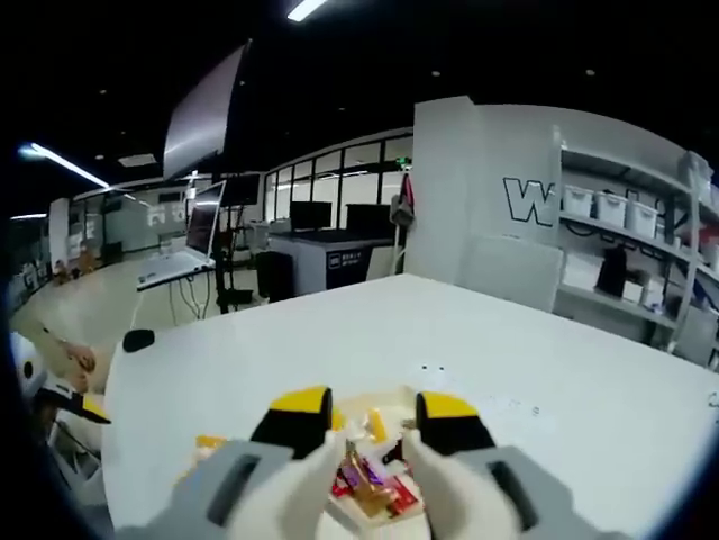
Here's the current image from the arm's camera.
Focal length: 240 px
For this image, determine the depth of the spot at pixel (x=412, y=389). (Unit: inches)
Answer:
12in
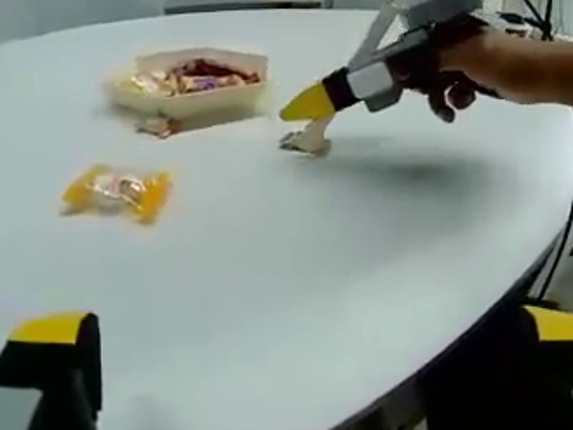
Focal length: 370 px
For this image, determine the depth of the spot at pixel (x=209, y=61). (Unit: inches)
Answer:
17in
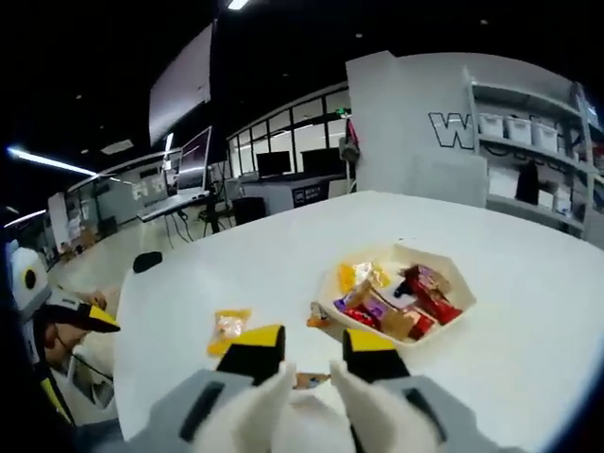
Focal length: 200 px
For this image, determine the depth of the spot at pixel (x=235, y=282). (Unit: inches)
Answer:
13in
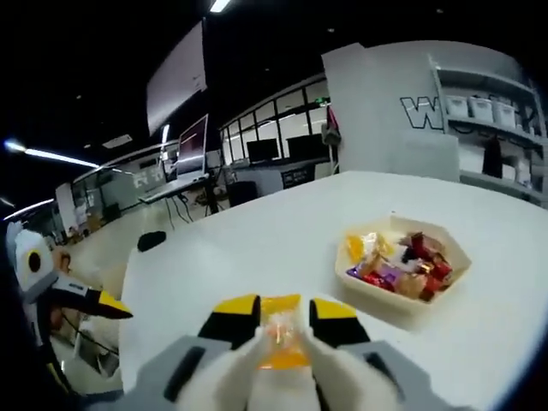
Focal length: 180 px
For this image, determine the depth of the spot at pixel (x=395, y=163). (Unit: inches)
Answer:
78in
